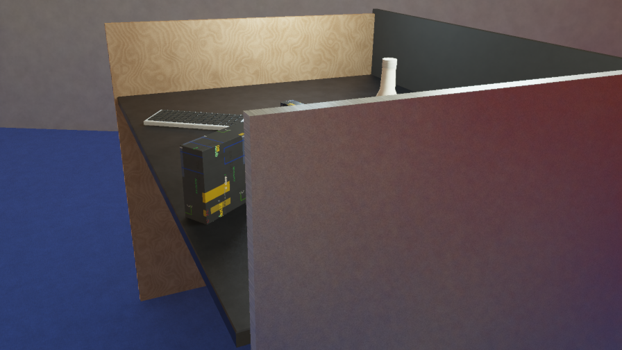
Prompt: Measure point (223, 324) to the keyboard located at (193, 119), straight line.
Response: about 3.0 feet

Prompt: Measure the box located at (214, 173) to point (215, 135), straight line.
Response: about 0.3 feet

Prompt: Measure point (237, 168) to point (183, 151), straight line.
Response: about 0.4 feet

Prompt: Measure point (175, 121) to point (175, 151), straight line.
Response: about 0.7 feet

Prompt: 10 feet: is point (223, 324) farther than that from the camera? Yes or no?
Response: no

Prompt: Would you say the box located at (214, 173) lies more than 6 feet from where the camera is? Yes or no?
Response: no

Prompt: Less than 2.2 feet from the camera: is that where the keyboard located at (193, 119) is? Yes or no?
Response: no

